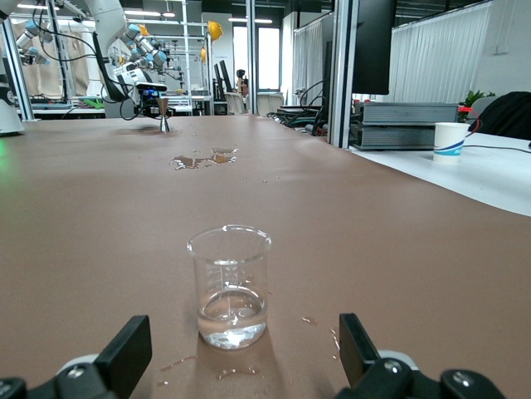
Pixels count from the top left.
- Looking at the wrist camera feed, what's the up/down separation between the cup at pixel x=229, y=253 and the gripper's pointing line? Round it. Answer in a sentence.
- The cup at pixel x=229, y=253 is 1 cm up.
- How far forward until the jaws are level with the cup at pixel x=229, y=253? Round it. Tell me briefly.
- Looks like 8 cm.
